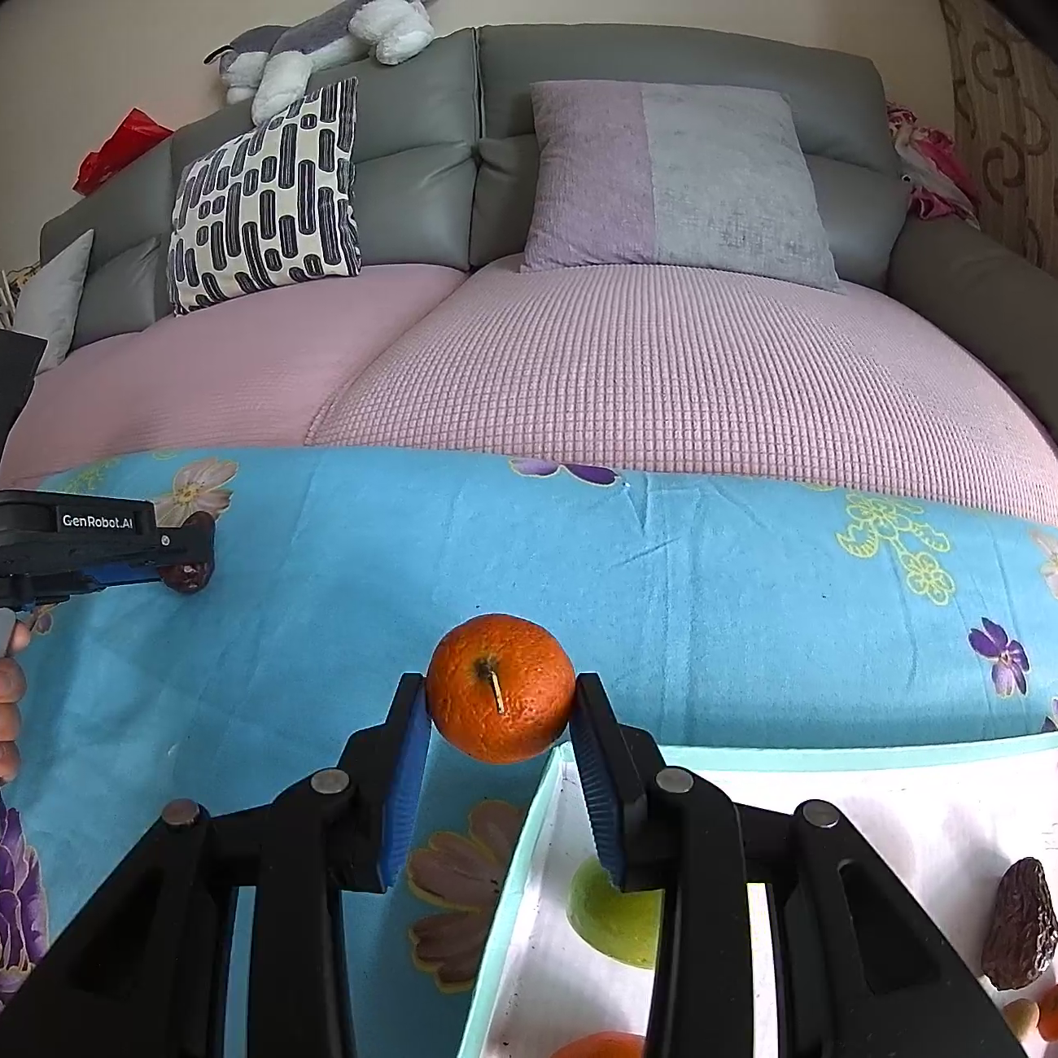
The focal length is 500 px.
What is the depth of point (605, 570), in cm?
22.0
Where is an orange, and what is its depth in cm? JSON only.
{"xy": [499, 681], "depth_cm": 10.7}
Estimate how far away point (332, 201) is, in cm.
60.5
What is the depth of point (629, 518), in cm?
24.0
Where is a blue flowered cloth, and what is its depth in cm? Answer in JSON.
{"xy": [734, 611], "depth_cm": 19.5}
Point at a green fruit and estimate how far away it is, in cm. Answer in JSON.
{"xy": [621, 924], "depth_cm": 10.0}
